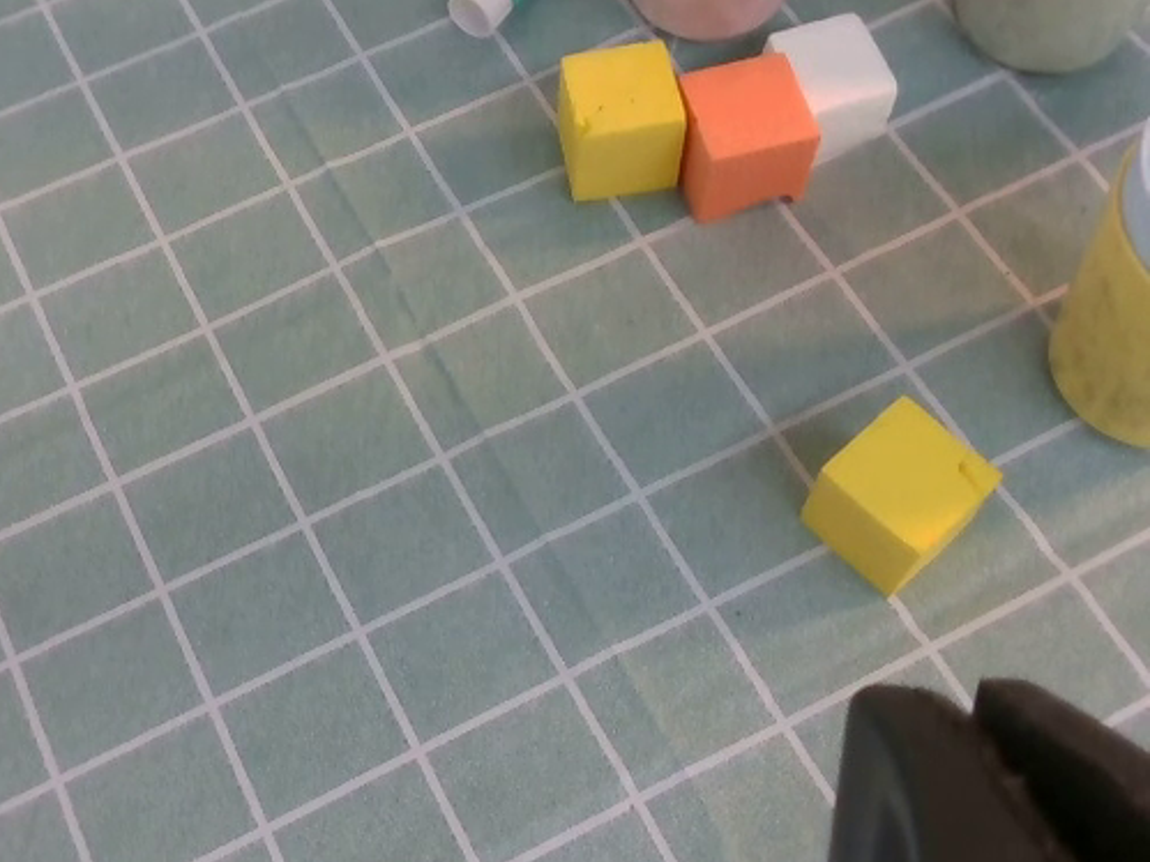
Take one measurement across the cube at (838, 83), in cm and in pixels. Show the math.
Real span: about 4.3 cm
Endpoints: (810, 24), (866, 140)
Span in the image = sqrt((866 - 810)^2 + (140 - 24)^2) = 129 px
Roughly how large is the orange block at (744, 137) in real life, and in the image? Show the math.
Real span: about 4.5 cm
Endpoints: (727, 66), (761, 202)
Span in the image = sqrt((761 - 727)^2 + (202 - 66)^2) = 140 px
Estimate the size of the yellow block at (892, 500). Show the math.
Real span: about 4.6 cm
Endpoints: (838, 554), (954, 439)
Span in the image = sqrt((954 - 838)^2 + (554 - 439)^2) = 163 px
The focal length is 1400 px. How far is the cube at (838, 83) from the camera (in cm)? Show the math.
Depth = focal length * real span / span in the image = 1400 * 4.3 / 129 = 46.7 cm
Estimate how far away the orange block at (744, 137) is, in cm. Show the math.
Depth = focal length * real span / span in the image = 1400 * 4.5 / 140 = 45.0 cm
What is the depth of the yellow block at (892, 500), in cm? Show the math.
Depth = focal length * real span / span in the image = 1400 * 4.6 / 163 = 39.5 cm
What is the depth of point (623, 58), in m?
0.451
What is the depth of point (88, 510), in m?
0.431
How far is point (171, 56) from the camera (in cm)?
51.1
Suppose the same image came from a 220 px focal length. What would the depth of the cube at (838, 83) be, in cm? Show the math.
Depth = focal length * real span / span in the image = 220 * 4.3 / 129 = 7.3 cm
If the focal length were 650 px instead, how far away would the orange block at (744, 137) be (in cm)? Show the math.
Depth = focal length * real span / span in the image = 650 * 4.5 / 140 = 20.9 cm
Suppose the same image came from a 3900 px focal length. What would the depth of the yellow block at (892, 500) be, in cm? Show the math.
Depth = focal length * real span / span in the image = 3900 * 4.6 / 163 = 110.1 cm
